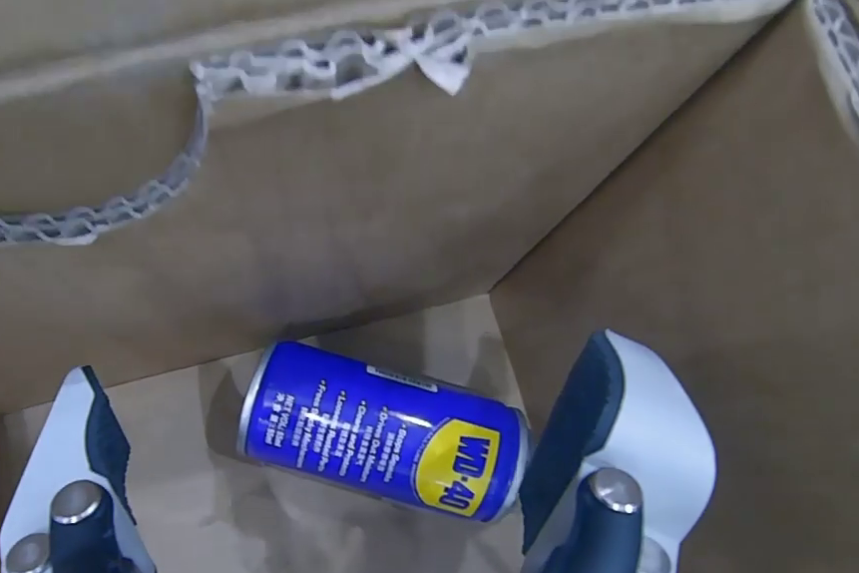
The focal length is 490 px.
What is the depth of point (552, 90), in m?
0.08
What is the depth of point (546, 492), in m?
0.09
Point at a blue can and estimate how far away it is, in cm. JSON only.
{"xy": [379, 446], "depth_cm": 15.7}
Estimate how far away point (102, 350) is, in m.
0.15
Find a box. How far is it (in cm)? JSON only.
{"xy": [332, 88], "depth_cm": 6.9}
